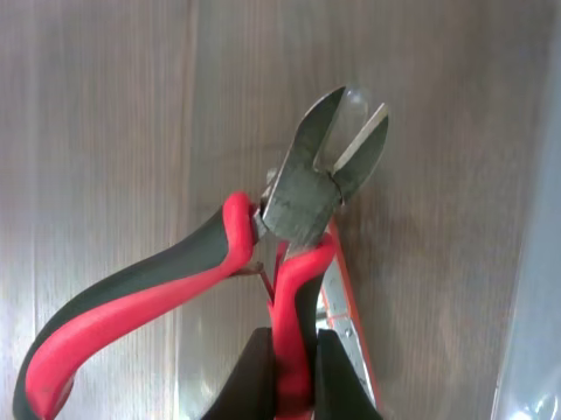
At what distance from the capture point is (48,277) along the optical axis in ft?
0.67

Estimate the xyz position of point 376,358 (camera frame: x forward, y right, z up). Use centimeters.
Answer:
(18.7, 4.8, -7.4)

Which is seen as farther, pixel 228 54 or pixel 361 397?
pixel 228 54

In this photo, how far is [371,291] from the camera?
0.18 m

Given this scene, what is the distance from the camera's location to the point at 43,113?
194mm

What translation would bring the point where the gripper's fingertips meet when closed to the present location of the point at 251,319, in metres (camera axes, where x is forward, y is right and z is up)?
(0.096, -0.017, -0.020)

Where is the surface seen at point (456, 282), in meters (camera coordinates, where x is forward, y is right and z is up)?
(0.179, 0.084, -0.035)

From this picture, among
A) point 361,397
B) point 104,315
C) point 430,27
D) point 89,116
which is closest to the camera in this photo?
point 361,397

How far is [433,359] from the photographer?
184 millimetres

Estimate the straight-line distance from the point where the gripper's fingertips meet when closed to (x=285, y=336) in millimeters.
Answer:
19

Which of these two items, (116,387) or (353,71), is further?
(116,387)

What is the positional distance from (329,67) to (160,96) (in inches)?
3.23

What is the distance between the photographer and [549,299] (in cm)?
17.3

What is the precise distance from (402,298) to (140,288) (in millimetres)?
137

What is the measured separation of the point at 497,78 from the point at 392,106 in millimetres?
48

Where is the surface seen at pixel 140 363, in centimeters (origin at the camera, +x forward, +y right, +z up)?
(20.2, -7.4, -8.1)

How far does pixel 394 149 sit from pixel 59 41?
0.17 meters

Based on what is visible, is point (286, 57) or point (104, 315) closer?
point (104, 315)

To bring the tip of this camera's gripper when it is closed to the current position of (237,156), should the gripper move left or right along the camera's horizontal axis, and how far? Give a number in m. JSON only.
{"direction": "left", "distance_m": 0.023}

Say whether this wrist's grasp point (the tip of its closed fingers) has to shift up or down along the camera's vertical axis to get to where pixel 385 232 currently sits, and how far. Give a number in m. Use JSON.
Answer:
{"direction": "up", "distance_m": 0.024}

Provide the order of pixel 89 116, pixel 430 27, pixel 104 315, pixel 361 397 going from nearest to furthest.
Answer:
pixel 361 397
pixel 104 315
pixel 430 27
pixel 89 116

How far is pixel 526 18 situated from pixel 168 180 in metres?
0.18

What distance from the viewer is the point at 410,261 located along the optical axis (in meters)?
0.18

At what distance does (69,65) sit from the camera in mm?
189

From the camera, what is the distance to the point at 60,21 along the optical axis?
0.19 m

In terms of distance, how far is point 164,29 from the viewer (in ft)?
0.60

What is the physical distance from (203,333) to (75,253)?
0.08 meters
